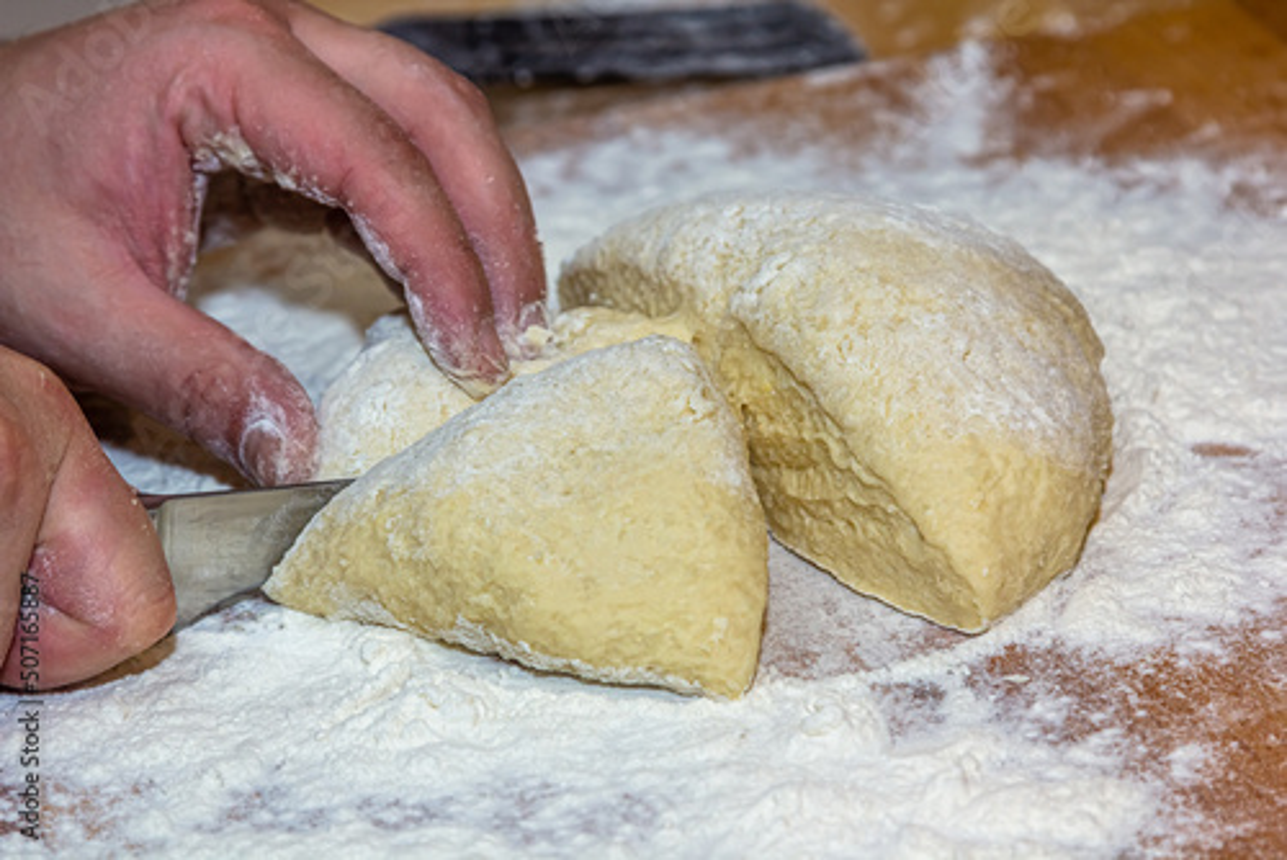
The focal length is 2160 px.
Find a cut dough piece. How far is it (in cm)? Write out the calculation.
Position in the image: (884, 384)
Edges: (647, 215), (1079, 539)
Apparent size = √((1079 - 647)² + (539 - 215)²) = 540 px
Actual size ≈ 12.5 cm
Depth = focal length · actual size / apparent size = 2160 · 12.5 / 540 = 50.0 cm
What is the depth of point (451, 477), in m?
0.476
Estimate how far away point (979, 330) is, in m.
0.497
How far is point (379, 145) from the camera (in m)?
0.516
